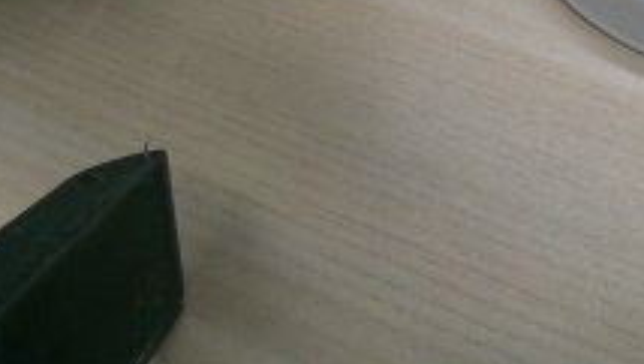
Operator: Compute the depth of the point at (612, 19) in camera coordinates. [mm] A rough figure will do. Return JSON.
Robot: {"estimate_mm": 108}
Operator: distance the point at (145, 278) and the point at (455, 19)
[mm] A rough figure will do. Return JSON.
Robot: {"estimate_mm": 71}
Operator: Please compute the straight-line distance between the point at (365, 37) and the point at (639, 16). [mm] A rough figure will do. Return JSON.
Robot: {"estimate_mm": 48}
